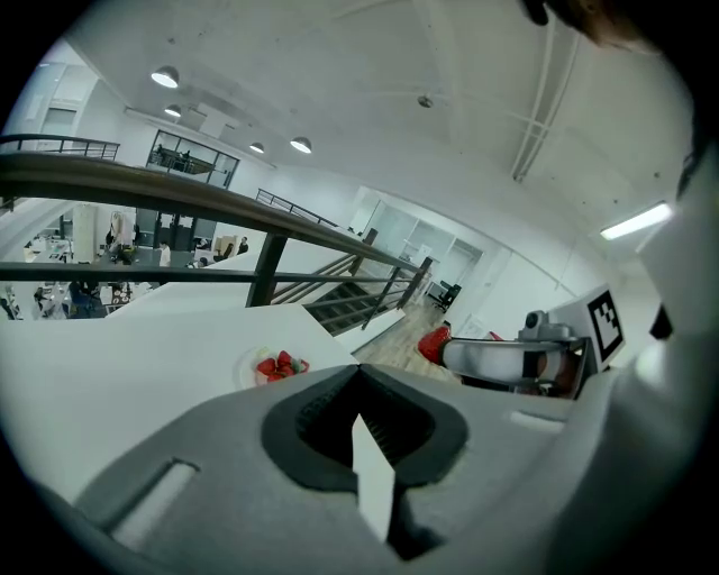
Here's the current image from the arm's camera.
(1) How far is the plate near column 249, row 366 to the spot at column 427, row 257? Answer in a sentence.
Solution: The direct distance between the plate near column 249, row 366 and the spot at column 427, row 257 works out to 11.3 feet.
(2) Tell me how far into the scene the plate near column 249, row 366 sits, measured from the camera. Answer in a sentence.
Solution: The range from the camera to the plate near column 249, row 366 is 0.9 feet.
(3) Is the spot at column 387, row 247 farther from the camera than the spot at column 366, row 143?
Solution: Yes
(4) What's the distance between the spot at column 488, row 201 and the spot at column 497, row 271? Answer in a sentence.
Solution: A string stretched from the spot at column 488, row 201 to the spot at column 497, row 271 would measure 4.5 feet.
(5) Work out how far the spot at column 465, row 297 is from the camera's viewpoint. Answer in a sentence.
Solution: The distance between the lens and the spot at column 465, row 297 is 13.9 feet.
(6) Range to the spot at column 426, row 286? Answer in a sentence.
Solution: Seen from the camera, the spot at column 426, row 286 lies at a depth of 17.1 feet.
